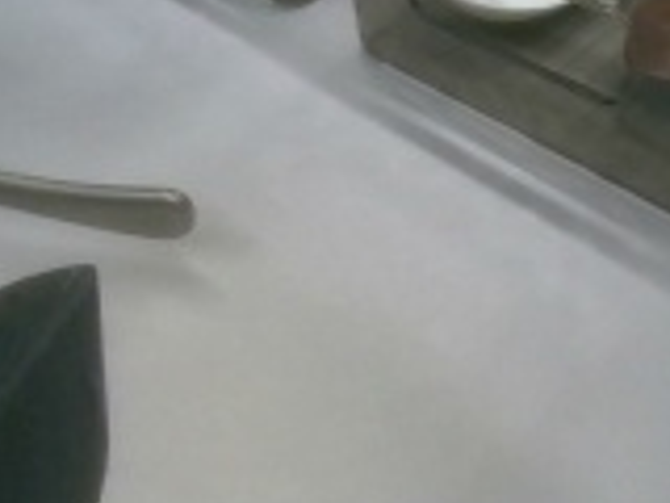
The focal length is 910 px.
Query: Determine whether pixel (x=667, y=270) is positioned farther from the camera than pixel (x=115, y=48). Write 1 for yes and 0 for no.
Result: 0
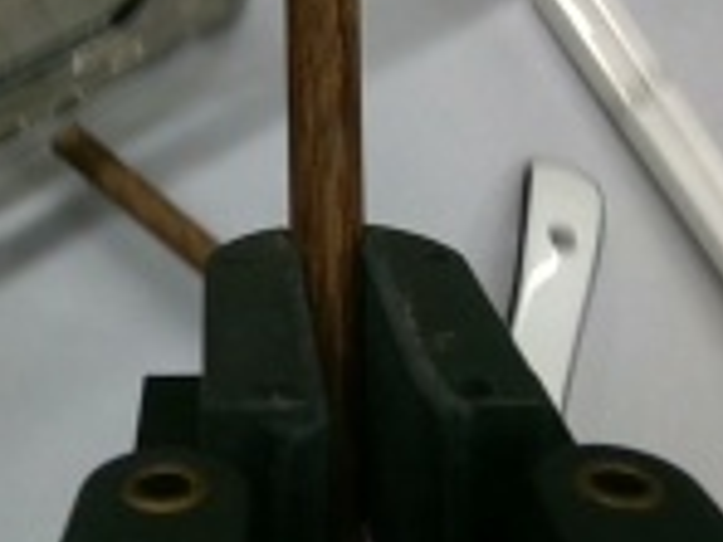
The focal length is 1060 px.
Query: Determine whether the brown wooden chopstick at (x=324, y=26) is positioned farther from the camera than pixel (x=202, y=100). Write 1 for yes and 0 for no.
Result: 0
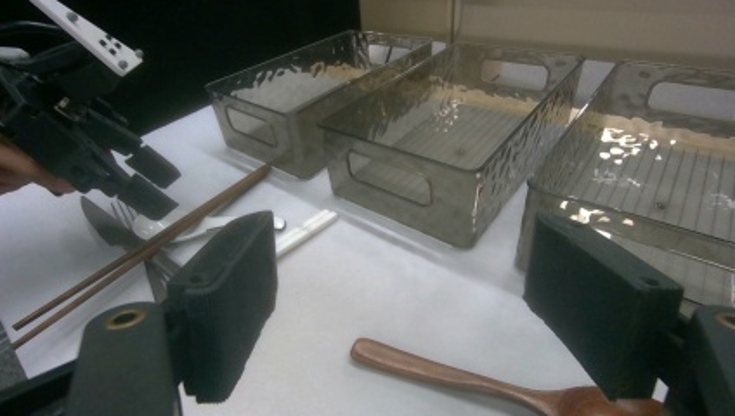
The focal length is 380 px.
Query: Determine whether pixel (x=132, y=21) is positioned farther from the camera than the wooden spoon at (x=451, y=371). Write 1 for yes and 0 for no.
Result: 1
